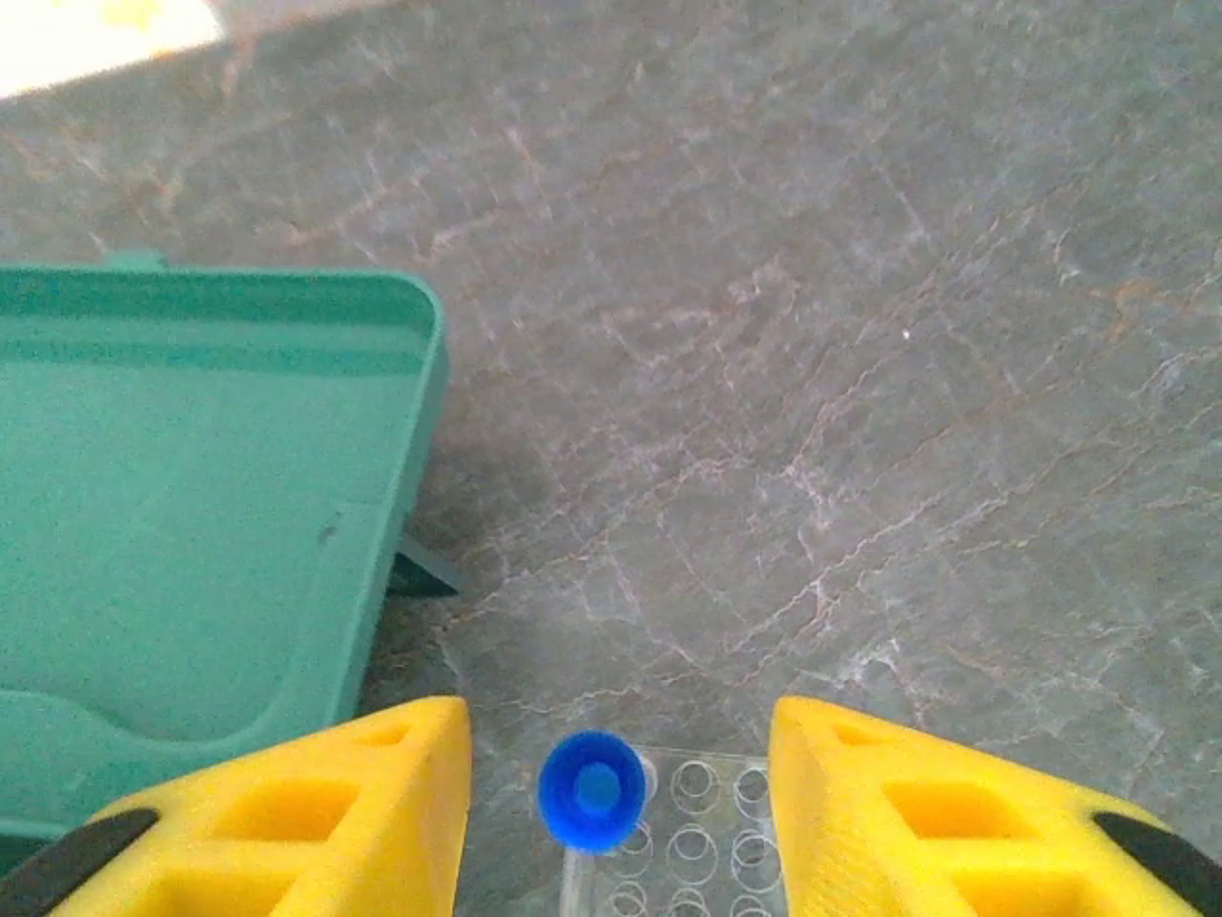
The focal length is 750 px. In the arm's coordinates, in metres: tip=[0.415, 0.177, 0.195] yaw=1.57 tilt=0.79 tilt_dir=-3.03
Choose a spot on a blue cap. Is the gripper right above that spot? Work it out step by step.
Blue cap: pixel (592, 782)
Spot straight below the gripper: (633, 730)
Gap right in the picture ≈ -0.006 m
Gap up in the picture ≈ -0.007 m
Picture right, in the arm's axes = (cos(yaw), sin(yaw)) = (cos(1.57), sin(1.57)) = (0.001, 1.000)
Picture up, in the arm's axes = (-sin(yaw), cos(yaw)) = (-1.000, 0.001)
Move = gap right × picture right + gap up × picture up = -0.006 × (0.001, 1.000) + (-0.007) × (-1.000, 0.001) = (0.007, -0.006) m
Target = tip + move = (0.415, 0.177) + (0.007, -0.006) = (0.422, 0.171) m
Length of the move = √(0.007² + (-0.006)²) = 0.009 m
Lined up (within 0.02 m)? 0.009 < 0.02, so yes
